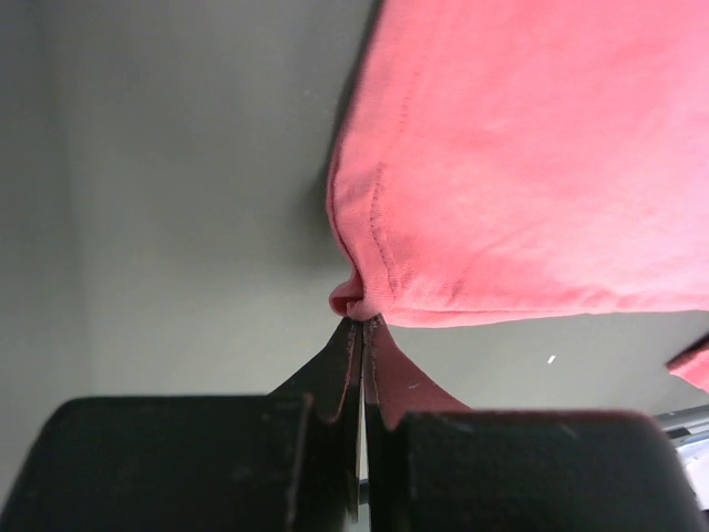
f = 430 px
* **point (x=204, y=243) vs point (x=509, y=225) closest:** Point (x=204, y=243)
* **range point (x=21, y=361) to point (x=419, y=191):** 15cm
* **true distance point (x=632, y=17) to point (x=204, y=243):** 15cm
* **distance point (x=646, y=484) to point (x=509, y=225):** 16cm
